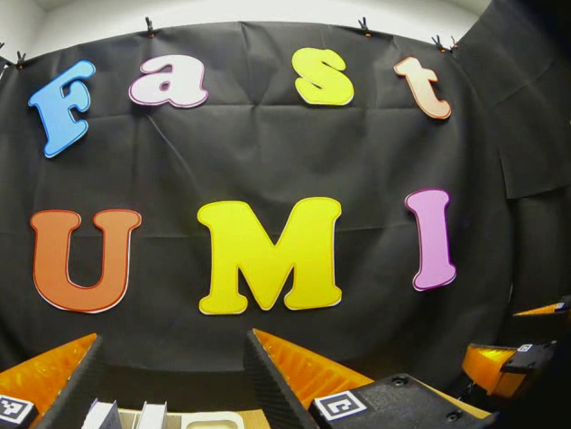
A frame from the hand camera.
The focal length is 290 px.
(1) What is the distance between the camera and the surface at (85, 1)?
Solution: The camera is 0.996 m from the surface at (85, 1).
(2) Compared with the surface at (353, 326), is the surface at (44, 27) farther from the camera? True or false?
Solution: true
(3) how far away is the surface at (228, 159) from the camera in this shot
Solution: Depth: 0.684 m.
